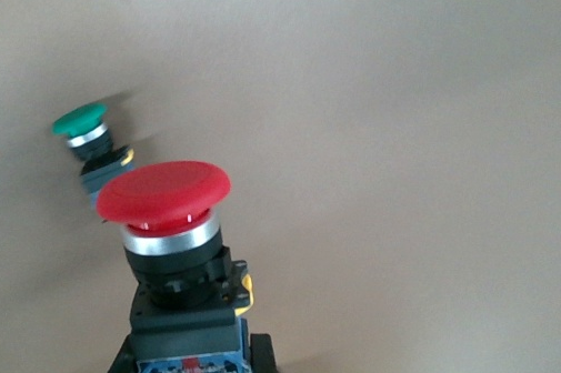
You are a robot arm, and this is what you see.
If you spun the picture half a turn, which of the green button at (81, 120) or the red cap at (164, 198) would sit lower in the frame? Return JSON.
=> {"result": "the green button"}
A robot must accept the correct claim about distance to the camera. Which does it accept: the red cap at (164, 198) is nearer or the green button at (81, 120) is nearer? Return JSON.
=> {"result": "the red cap is nearer"}
Suppose a toy car drives from the green button at (81, 120) straight to the photo's left side. Does it have to cross the middle of the photo? Return JSON.
=> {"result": "no"}
